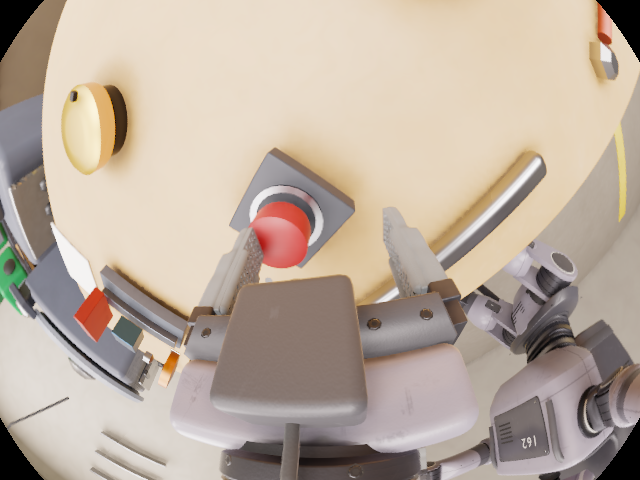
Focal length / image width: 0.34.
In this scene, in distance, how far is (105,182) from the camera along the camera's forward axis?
8.72 inches

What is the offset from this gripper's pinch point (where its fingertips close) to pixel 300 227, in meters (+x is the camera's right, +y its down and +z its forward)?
(-0.014, -0.004, 0.002)

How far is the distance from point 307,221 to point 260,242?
0.041 metres

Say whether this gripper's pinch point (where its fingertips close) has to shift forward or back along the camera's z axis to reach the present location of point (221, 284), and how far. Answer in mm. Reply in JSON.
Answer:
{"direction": "back", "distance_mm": 52}

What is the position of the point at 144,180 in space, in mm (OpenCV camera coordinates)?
(-231, -78, 219)

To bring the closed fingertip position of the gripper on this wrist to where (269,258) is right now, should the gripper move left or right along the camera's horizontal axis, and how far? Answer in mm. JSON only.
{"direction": "left", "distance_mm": 39}

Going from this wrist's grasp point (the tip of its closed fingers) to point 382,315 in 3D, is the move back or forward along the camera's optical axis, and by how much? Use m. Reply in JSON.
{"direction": "back", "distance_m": 0.091}

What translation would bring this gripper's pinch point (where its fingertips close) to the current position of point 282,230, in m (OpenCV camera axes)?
(-0.026, -0.002, -0.004)

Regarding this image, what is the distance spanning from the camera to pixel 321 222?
19.4 centimetres

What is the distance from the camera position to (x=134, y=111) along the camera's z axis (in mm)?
163

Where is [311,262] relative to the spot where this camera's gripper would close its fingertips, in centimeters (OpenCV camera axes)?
(-1.0, 3.3, 11.3)

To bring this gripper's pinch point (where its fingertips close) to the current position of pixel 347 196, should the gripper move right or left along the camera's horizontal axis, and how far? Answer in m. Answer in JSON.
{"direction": "right", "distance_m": 0.026}

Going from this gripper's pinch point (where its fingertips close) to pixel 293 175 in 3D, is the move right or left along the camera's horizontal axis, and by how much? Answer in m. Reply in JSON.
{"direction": "left", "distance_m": 0.021}

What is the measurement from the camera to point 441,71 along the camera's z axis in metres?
0.132

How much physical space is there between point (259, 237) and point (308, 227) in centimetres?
3.9

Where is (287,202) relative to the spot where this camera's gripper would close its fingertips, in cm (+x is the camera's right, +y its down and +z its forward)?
(-2.8, -2.8, 3.0)

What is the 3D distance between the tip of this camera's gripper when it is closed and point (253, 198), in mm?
74

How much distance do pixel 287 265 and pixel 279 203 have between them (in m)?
0.050

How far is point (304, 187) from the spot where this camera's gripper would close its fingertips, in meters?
0.046

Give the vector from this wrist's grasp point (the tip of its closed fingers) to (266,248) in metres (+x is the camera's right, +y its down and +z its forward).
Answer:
(-0.040, 0.011, 0.007)
